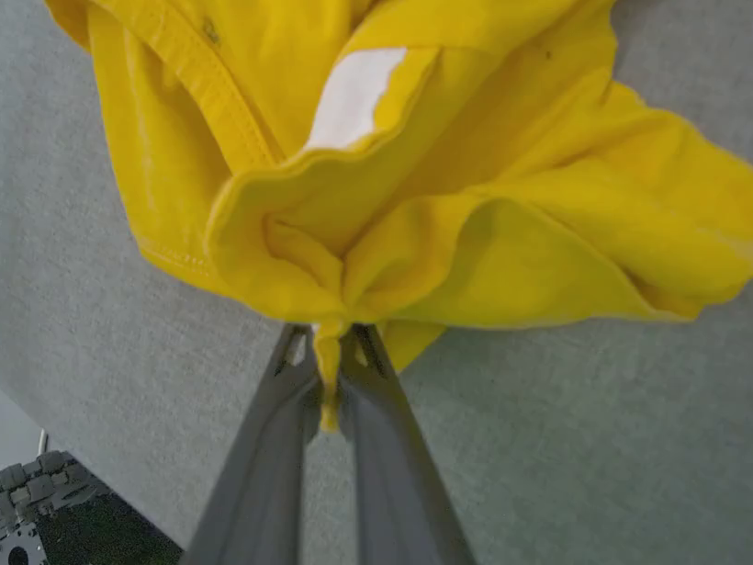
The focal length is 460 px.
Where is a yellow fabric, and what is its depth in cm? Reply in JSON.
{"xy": [534, 205], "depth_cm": 9.0}
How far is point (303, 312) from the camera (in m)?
0.087
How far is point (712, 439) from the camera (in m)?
0.101
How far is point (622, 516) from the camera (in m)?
0.107
